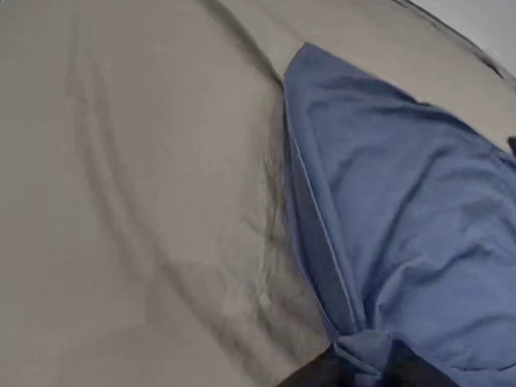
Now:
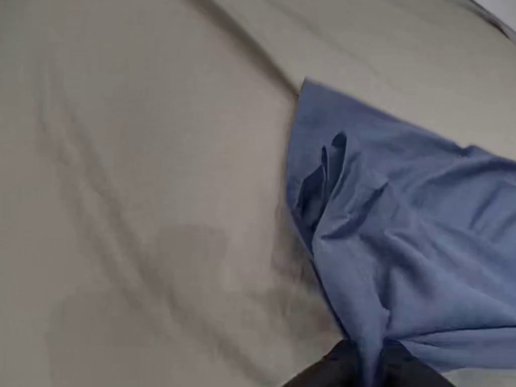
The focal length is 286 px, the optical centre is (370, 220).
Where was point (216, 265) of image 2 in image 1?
[180, 196]
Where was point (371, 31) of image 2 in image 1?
[361, 52]
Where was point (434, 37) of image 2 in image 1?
[422, 65]
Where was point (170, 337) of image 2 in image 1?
[124, 244]
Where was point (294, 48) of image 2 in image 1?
[288, 54]
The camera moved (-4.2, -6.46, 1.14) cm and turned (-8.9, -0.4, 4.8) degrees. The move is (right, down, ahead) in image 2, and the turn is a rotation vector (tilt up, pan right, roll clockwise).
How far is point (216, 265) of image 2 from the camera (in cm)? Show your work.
In image 1: (180, 196)
Lens distortion: too large to triangulate
Depth by eye ≈ 17.2 cm
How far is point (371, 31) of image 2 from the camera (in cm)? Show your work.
In image 1: (361, 52)
Lens distortion: too large to triangulate
Depth by eye ≈ 39.2 cm
